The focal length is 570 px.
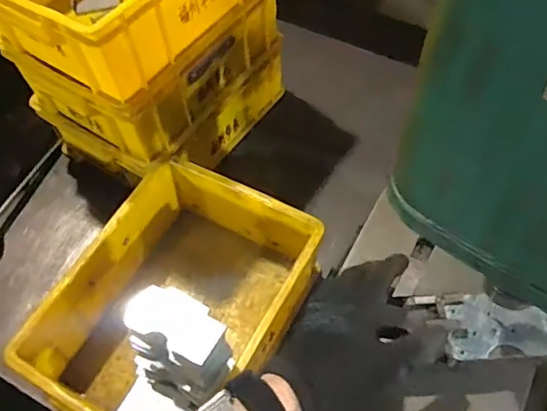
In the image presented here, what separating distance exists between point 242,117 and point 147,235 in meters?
0.264

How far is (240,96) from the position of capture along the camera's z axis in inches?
36.39

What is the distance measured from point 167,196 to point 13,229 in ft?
0.865

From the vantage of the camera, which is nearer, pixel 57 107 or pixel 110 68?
pixel 110 68

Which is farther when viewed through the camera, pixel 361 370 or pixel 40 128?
pixel 40 128

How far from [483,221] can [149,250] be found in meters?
0.685

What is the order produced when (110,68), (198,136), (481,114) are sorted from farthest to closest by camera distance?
(198,136) → (110,68) → (481,114)

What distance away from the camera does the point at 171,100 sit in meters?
0.762

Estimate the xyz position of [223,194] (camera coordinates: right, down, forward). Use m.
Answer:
(-0.067, -0.015, 0.772)

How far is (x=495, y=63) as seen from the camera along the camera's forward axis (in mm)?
161

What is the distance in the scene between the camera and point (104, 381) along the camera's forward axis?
767mm

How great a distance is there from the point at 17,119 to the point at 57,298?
415 millimetres

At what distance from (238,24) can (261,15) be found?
2.40 inches

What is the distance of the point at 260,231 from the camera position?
843 mm

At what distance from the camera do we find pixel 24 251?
0.885 metres

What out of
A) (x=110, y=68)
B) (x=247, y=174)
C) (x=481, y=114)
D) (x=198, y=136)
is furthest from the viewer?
(x=247, y=174)

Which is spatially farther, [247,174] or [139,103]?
[247,174]

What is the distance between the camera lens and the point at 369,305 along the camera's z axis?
0.418 meters

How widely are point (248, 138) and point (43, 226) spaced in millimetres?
356

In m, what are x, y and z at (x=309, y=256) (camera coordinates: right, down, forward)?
(0.046, 0.063, 0.715)

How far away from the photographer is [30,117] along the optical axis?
985 mm

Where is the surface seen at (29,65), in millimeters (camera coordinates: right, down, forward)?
(-326, -189, 770)

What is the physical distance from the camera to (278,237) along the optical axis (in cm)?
83.3
